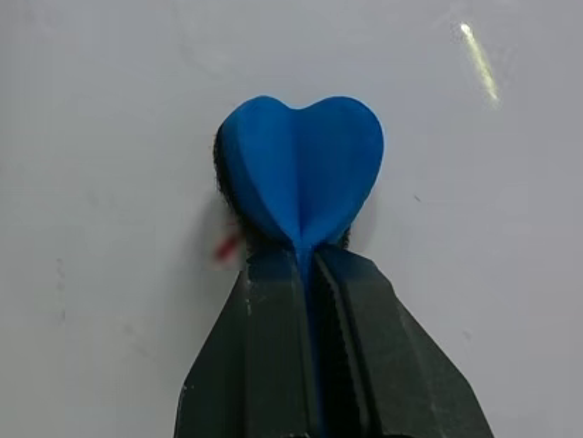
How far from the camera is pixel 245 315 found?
74 mm

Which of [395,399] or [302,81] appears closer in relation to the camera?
[395,399]

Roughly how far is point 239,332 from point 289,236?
0.107 feet

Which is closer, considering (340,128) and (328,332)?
(328,332)

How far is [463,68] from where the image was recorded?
0.432 ft

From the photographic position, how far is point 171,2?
131mm

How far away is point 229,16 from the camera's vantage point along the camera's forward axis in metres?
0.13

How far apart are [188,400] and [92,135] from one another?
8.4 centimetres

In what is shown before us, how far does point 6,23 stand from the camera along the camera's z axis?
0.14m

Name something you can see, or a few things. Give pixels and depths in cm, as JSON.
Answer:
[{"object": "small red fleck", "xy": [225, 245], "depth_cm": 12.6}]

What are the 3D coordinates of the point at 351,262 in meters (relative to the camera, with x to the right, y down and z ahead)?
(0.009, 0.007, 0.089)

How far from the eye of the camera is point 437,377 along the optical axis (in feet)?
0.23

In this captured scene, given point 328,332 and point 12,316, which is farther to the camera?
point 12,316

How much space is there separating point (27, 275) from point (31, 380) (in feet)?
0.08

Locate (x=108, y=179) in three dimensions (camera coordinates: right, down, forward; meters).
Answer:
(-0.043, -0.009, 0.128)

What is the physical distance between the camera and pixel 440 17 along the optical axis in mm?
133

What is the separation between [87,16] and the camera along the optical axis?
13.3 centimetres
